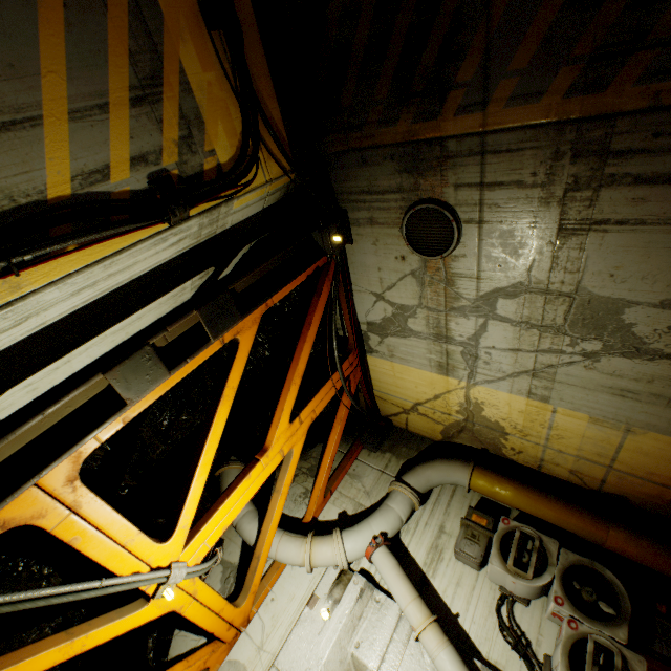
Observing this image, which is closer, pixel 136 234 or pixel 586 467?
pixel 136 234

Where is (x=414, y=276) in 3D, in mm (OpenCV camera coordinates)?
(1217, -910, 5156)

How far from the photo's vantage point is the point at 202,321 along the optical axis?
12.1 ft

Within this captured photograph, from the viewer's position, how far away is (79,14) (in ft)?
7.94

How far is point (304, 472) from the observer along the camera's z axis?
759 centimetres

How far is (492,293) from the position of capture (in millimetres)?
4602

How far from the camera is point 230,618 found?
515 centimetres

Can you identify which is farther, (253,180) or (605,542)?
(605,542)

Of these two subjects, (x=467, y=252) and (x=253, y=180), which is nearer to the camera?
(x=253, y=180)

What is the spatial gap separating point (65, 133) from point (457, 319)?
16.1 feet

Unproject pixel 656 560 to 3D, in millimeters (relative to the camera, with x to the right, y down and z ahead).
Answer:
(4475, 3132, 4672)

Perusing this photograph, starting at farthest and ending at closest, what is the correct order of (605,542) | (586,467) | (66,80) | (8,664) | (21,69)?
(586,467)
(605,542)
(8,664)
(66,80)
(21,69)

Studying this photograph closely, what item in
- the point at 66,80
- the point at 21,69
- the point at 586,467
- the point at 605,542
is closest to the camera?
the point at 21,69

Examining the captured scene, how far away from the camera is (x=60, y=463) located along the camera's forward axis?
291cm

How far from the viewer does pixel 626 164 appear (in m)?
3.10

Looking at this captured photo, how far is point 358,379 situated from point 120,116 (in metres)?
5.45

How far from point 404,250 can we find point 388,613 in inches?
215

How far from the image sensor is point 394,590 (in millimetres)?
5055

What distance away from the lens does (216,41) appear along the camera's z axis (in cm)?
324

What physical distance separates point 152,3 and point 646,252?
5066 millimetres

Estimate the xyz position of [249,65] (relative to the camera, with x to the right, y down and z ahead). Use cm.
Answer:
(-92, -287, 356)

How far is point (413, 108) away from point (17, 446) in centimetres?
504

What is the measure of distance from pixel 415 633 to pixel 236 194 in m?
6.15
